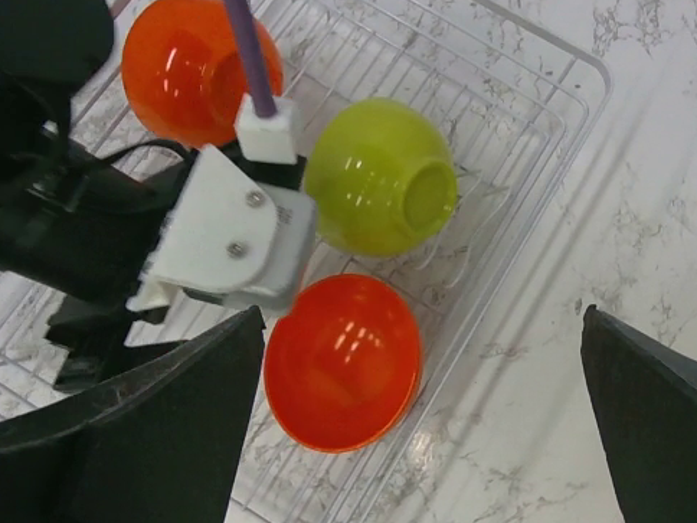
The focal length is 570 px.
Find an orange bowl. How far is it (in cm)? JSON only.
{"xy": [342, 358], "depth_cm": 38.9}
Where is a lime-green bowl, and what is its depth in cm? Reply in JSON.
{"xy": [380, 180], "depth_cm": 34.6}
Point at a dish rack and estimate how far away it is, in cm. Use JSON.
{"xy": [365, 22], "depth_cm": 49.2}
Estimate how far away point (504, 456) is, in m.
0.43
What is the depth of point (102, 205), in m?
0.23
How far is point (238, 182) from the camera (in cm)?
19.3
